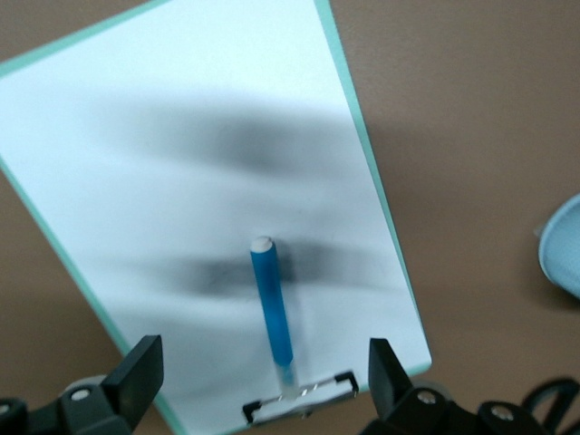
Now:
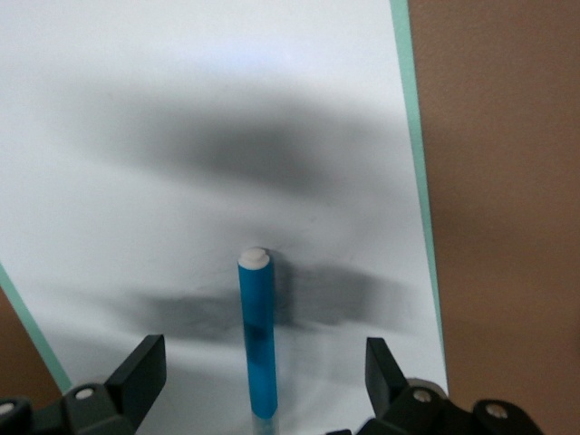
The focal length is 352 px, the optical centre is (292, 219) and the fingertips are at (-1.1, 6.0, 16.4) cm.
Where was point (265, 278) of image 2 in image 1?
[271, 258]
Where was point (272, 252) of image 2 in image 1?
[273, 239]
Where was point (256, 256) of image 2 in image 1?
[262, 243]
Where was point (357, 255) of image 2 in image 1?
[336, 233]
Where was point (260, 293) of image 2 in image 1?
[268, 270]
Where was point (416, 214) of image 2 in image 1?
[375, 198]
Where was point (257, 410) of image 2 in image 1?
[278, 358]
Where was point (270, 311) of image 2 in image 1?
[277, 282]
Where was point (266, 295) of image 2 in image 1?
[273, 270]
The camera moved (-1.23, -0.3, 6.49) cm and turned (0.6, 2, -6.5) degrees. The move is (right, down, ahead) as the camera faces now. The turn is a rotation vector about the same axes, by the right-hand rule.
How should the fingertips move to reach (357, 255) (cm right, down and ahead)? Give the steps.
Match in image 1: (336, 233)
Lens distortion: small
Without the rotation = (336, 233) rotated by (-0.6, -2, 6.5) degrees = (322, 241)
Disparity in x = 322 − 357 = -35 px
Pixels from centre = 322 − 292 = 30 px
Depth = (focal length × move right − pixels from centre × move ahead) ÷ disparity = (352 × (-1.23) − 30 × 6.49) ÷ (-35) = (-432.96 − 194.7) ÷ (-35) = -627.66 ÷ (-35) = 17.9 cm
Right of the camera = (x − centre x) × depth ÷ focal length = (357 − 292) × 17.9 ÷ 352 = 3.3 cm
Down from the camera = (y − centre y) × depth ÷ focal length = (255 − 219) × 17.9 ÷ 352 = 1.8 cm
Offset = (right, down, depth) − fingertips = (3.3, 1.8, 17.9) − (-1.1, 6.0, 16.4) = (4.4, -4.2, 1.5) cm
Between the fingers? no
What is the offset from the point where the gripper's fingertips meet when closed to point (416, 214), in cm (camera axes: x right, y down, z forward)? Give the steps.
Match in image 1: (375, 198)
Lens distortion: small
Without the rotation = (375, 198) rotated by (-0.6, -2, 6.5) degrees = (364, 211)
Disparity in x = 364 − 416 = -52 px
Pixels from centre = 364 − 292 = 72 px
Depth = (focal length × move right − pixels from centre × move ahead) ÷ disparity = (352 × (-1.23) − 72 × 6.49) ÷ (-52) = (-432.96 − 467.28) ÷ (-52) = -900.24 ÷ (-52) = 17.3 cm
Right of the camera = (x − centre x) × depth ÷ focal length = (416 − 292) × 17.3 ÷ 352 = 6.1 cm
Down from the camera = (y − centre y) × depth ÷ focal length = (214 − 219) × 17.3 ÷ 352 = -0.2 cm
Offset = (right, down, depth) − fingertips = (6.1, -0.2, 17.3) − (-1.1, 6.0, 16.4) = (7.2, -6.2, 0.9) cm
Between the fingers? no
